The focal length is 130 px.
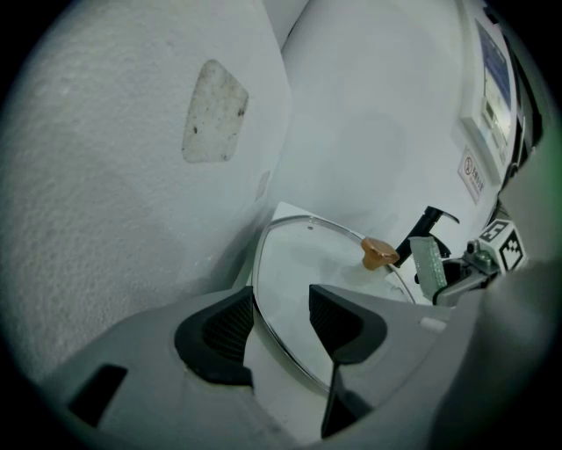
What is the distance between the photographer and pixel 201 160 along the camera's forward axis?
0.231 ft

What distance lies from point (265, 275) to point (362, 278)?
0.490 ft

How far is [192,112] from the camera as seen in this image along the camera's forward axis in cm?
4.6

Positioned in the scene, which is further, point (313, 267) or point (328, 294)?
point (313, 267)

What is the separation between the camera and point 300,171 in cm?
31.8

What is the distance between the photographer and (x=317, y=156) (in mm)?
297

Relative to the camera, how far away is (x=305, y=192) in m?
0.342

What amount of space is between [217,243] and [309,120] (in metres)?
0.317

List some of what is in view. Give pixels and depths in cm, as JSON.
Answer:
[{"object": "lid", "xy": [294, 273], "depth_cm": 16.5}, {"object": "knob", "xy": [379, 254], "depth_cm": 13.2}]

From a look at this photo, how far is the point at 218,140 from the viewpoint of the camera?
0.251ft

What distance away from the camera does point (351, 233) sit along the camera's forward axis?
312 millimetres

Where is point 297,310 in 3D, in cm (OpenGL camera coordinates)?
(1.6, -9.5, -12.9)

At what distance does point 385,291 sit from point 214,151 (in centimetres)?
28.4

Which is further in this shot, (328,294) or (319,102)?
(319,102)

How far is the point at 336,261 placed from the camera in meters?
0.190

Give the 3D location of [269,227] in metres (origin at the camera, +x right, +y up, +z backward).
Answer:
(-0.021, -0.006, -0.211)

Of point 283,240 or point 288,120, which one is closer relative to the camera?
point 283,240

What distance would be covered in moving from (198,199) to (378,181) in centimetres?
39.6
